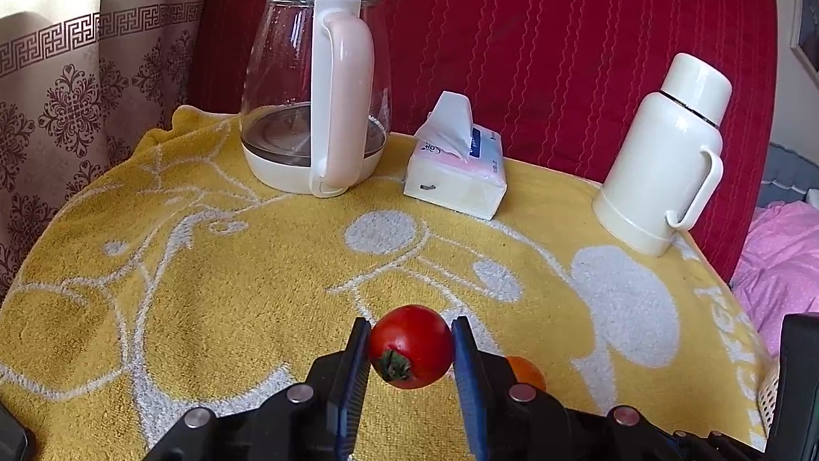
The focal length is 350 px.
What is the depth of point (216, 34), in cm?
63.4
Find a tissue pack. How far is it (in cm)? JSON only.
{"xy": [469, 185], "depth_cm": 31.5}
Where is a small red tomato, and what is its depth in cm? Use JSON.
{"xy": [412, 348], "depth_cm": 10.7}
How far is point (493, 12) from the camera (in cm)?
61.9
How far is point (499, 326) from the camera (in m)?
0.23
